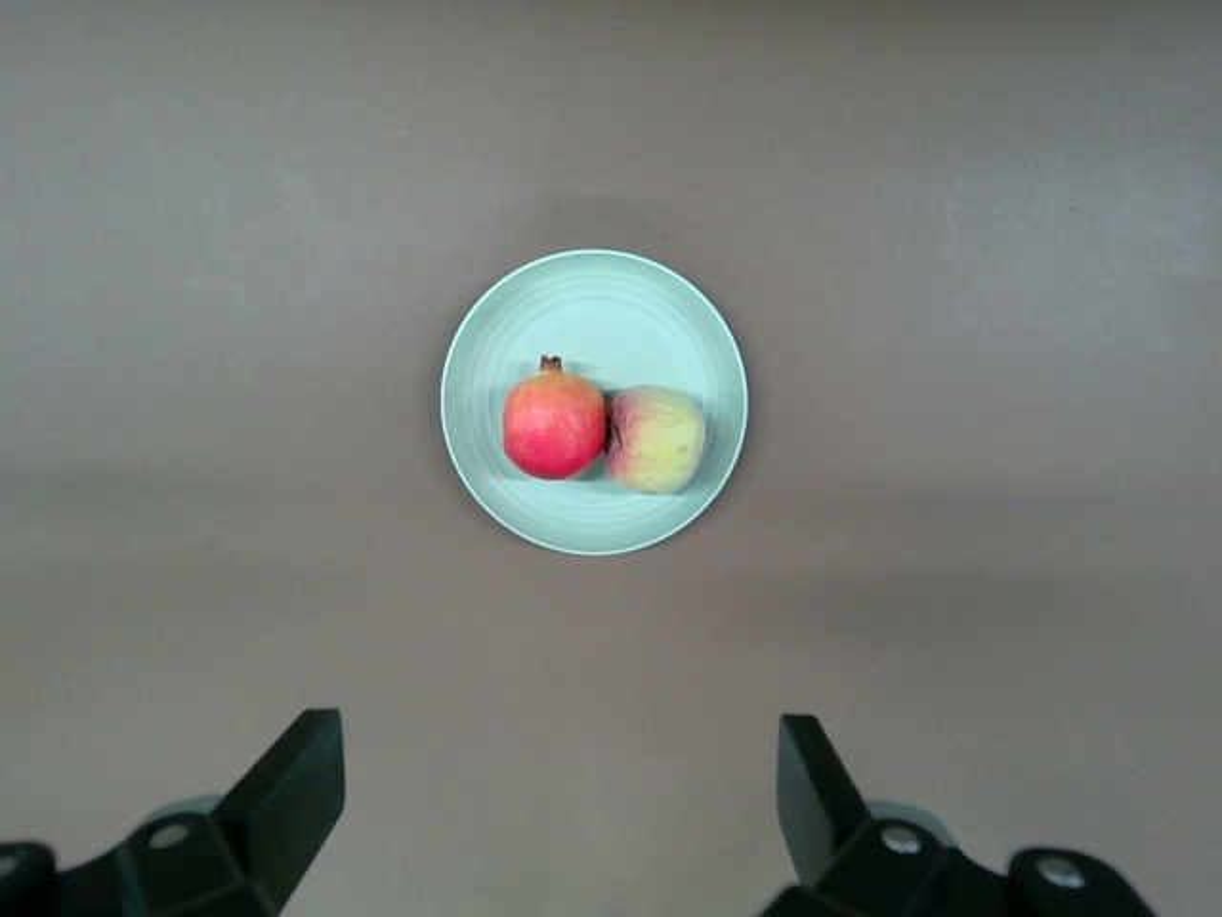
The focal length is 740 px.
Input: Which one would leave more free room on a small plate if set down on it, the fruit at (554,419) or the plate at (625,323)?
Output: The fruit
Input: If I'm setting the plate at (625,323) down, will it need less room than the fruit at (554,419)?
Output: No
